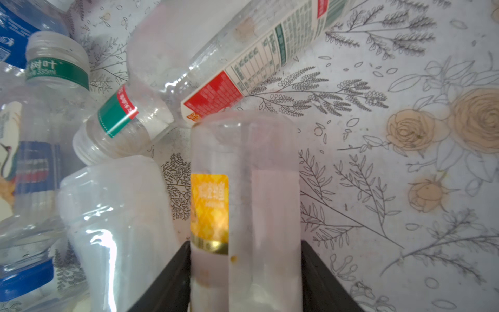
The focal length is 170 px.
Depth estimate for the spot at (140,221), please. The camera is 96 mm from the spot at (140,221).
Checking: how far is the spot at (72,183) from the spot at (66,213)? Somewhere around 17 mm.
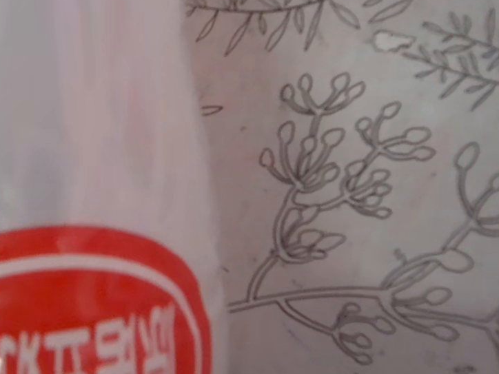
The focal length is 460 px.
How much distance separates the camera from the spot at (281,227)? 107 mm.
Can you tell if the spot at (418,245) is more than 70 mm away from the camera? Yes.
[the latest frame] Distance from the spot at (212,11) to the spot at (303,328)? Looks like 67 mm.
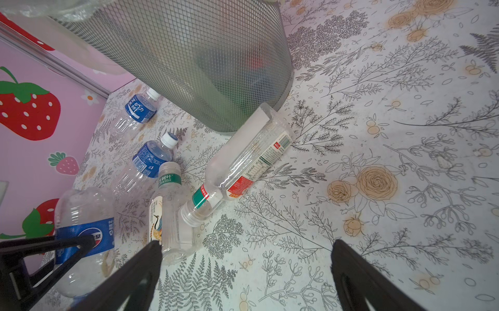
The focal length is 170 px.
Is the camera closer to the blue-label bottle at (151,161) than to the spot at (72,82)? Yes.
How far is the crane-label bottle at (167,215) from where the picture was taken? Around 271 mm.
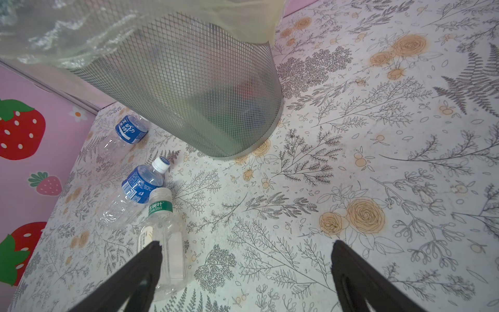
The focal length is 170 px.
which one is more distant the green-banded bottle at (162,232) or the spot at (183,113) That's the green-banded bottle at (162,232).
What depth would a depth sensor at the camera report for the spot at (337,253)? Its depth is about 89 mm.
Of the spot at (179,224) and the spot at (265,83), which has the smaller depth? Closer: the spot at (265,83)
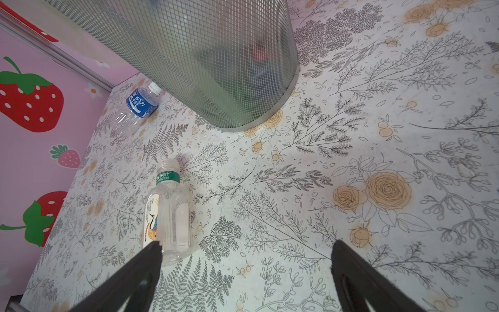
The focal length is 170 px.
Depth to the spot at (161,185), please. It's about 296 mm away.
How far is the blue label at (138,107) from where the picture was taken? 463 mm or so.
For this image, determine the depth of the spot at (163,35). The spot at (163,35) sits about 159 mm away.
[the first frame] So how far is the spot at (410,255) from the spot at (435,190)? 41 mm
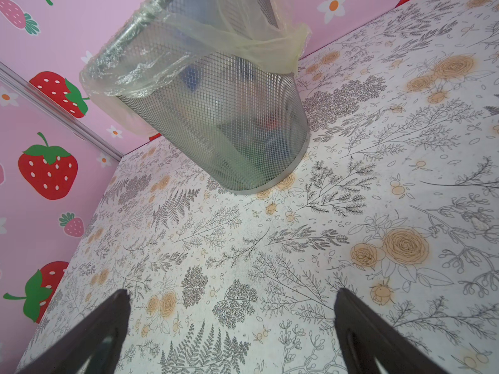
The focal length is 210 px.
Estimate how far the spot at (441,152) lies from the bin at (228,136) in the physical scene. 264 mm
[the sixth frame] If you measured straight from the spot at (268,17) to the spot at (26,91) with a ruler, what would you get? My estimate is 910 mm.
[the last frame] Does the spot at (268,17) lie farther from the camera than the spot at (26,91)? No.
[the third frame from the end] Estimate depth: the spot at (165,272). Looks like 248 mm.
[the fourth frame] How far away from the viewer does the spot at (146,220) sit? Roughly 300 mm.
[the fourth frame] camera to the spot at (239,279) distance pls Somewhere near 247 mm.
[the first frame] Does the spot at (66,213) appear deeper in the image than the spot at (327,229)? No.
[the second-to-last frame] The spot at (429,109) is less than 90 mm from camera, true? No.
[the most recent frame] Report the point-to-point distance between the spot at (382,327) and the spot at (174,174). ~565 mm
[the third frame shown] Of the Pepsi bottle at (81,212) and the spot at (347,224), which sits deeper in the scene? The Pepsi bottle at (81,212) is further.
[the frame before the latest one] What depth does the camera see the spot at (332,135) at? 240 mm from the camera.
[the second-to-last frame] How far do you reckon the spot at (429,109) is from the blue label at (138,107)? My estimate is 567 mm.
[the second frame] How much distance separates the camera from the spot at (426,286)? About 110 mm from the camera.
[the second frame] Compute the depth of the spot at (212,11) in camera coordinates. Depth: 106 mm.
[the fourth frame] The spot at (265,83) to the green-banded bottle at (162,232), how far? ~272 mm
